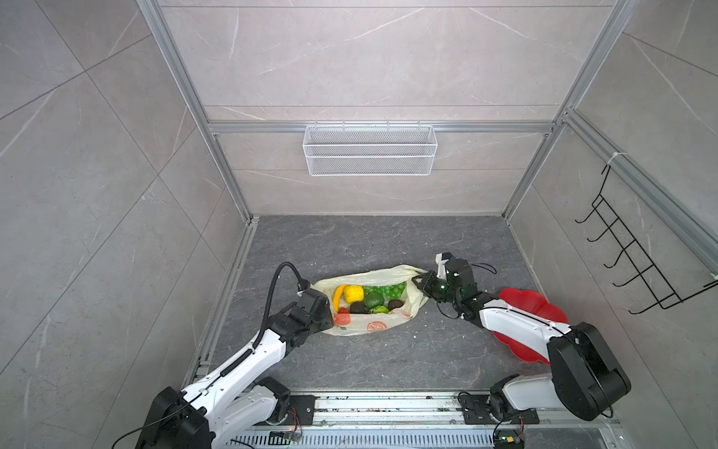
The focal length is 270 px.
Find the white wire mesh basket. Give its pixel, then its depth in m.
(389, 153), 0.902 m
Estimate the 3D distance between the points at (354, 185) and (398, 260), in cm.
36.5
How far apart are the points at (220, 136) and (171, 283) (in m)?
0.535
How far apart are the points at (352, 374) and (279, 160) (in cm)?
80.0
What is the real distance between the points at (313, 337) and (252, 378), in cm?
38.6
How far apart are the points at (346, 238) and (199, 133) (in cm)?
63.9
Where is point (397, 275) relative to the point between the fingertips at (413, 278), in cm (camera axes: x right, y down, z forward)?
-5.2, -1.2, -1.6
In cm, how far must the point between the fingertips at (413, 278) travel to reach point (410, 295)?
6.9
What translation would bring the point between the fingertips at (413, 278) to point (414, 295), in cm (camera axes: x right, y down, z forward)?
-0.4, 4.2, -5.4
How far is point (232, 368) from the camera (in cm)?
47.6
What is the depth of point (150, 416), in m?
0.412
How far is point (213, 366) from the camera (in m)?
0.831
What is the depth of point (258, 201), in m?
1.211
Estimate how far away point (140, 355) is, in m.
0.688
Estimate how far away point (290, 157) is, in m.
1.029
